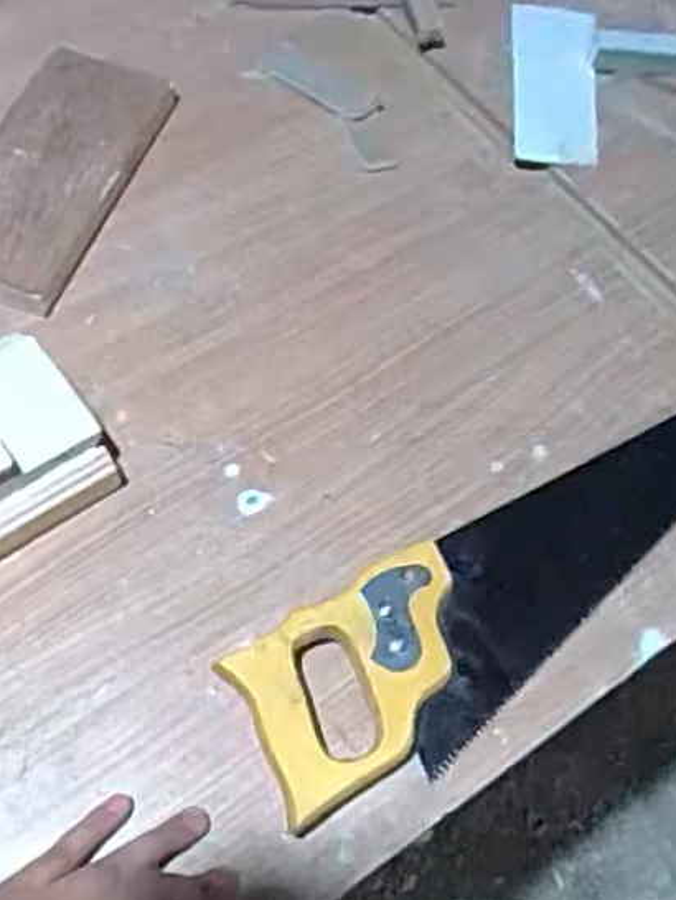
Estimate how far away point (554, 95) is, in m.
0.755
